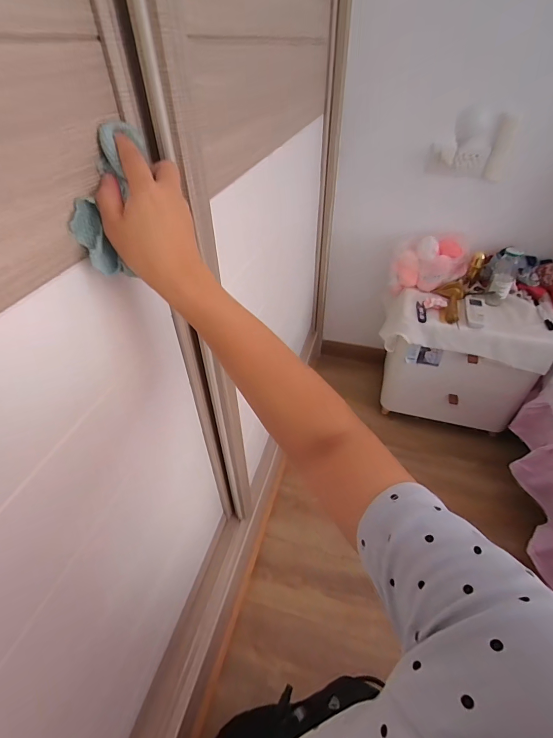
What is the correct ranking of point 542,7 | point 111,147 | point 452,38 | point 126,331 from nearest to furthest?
point 111,147 → point 126,331 → point 542,7 → point 452,38

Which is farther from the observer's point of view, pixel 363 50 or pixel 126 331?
pixel 363 50

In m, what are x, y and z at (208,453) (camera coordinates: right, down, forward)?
(-0.134, 0.165, 0.692)

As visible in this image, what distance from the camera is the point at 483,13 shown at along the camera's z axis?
1.027 m

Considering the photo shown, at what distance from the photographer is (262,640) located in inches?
32.76

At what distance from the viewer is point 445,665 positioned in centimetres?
17.9

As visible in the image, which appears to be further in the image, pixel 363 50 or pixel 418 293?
pixel 363 50

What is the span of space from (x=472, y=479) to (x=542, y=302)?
0.558 meters

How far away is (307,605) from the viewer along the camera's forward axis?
883 mm

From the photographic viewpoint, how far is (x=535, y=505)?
3.277ft

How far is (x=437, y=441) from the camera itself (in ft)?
4.081

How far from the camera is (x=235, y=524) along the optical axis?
2.843ft

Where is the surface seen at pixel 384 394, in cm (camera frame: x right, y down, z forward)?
(38.1, 9.2, 124.4)

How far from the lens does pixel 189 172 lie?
1.171ft

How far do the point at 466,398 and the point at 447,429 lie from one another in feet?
0.500

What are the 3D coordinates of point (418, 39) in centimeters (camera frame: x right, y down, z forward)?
(50.1, -116.3, 124.3)

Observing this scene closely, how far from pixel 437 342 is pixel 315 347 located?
0.579 metres

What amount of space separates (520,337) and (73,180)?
1047 mm

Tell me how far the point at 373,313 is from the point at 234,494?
130.2cm

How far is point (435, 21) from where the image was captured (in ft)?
3.838

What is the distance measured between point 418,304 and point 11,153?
1010 mm

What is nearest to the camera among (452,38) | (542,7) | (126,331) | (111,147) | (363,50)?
(111,147)

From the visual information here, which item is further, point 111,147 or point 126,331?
point 126,331
